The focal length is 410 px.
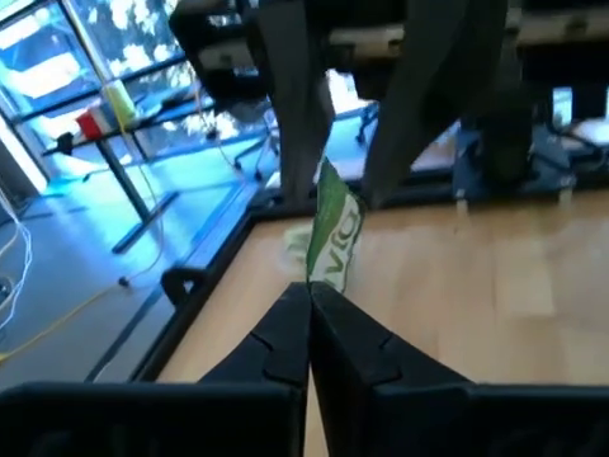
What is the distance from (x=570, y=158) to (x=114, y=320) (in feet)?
6.824

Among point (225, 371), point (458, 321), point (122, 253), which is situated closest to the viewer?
point (225, 371)

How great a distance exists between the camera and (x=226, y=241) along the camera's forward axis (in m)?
0.608

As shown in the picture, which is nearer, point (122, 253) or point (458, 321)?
point (458, 321)

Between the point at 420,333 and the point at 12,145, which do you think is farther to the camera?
the point at 12,145

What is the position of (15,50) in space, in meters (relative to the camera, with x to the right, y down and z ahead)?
(-2.648, -1.637, 3.531)

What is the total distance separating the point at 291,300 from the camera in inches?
3.77

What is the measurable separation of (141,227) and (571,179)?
2781mm

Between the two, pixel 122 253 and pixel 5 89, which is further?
pixel 5 89

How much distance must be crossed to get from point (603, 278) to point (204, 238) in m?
2.282

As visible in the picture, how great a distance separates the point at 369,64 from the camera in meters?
0.190

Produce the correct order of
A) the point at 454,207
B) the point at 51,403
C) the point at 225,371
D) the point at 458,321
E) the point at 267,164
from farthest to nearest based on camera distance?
the point at 267,164
the point at 454,207
the point at 458,321
the point at 225,371
the point at 51,403

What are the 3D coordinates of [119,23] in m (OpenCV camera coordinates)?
(-1.478, -1.639, 3.159)

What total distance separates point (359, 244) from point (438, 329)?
166mm

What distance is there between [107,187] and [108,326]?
7.292ft

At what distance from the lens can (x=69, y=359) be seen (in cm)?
188.0

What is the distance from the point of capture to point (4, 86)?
12.403 feet

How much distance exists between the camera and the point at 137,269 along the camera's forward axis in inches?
94.70

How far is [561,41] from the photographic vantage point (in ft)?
0.534

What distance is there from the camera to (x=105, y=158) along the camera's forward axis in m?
2.538

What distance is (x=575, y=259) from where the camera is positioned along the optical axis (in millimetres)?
416

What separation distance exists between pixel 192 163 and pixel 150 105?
5.098 ft

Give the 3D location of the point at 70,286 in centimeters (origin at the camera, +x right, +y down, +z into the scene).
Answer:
(-149.9, 37.0, 249.3)
